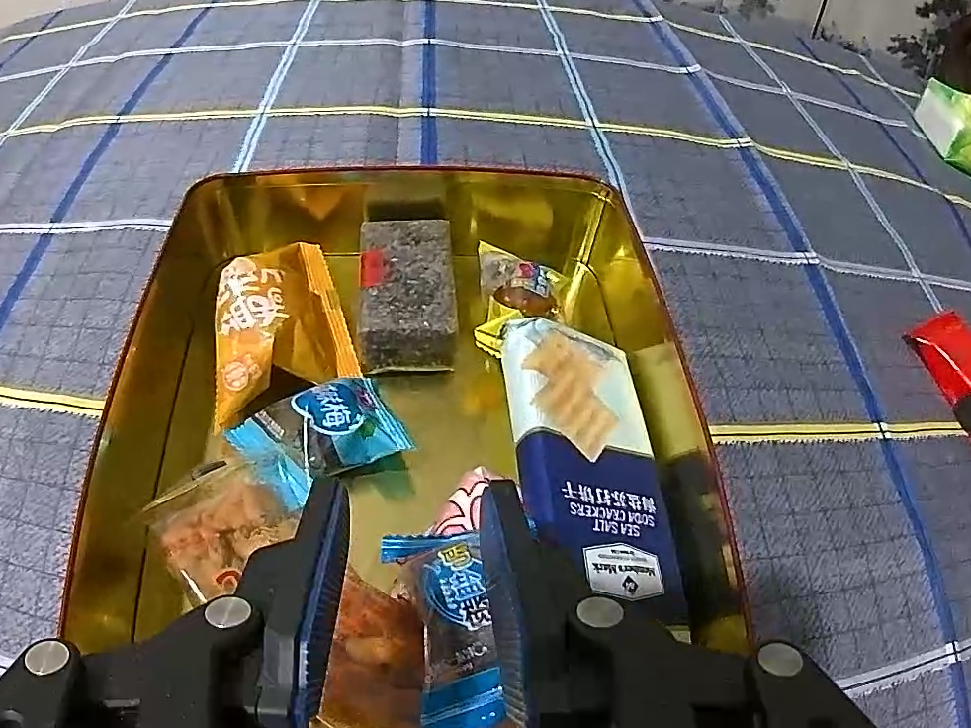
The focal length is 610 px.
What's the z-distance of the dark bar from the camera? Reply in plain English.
22.4 cm.

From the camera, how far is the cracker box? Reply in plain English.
Its depth is about 18.1 cm.

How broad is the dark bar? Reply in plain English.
Best guess: 3.5 cm.

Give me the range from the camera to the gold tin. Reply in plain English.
It's roughly 18.7 cm from the lens.

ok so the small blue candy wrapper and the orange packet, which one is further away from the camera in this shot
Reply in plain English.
The orange packet is further away.

